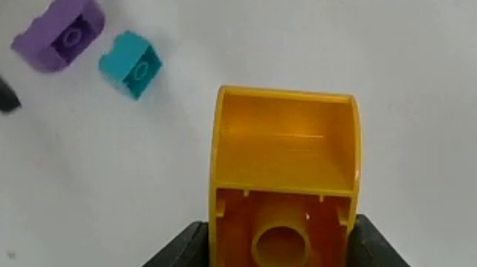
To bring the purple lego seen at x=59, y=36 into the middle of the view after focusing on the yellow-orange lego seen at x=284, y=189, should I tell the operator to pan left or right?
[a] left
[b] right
a
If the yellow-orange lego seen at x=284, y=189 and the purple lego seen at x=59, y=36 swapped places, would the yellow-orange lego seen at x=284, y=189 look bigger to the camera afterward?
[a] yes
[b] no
b
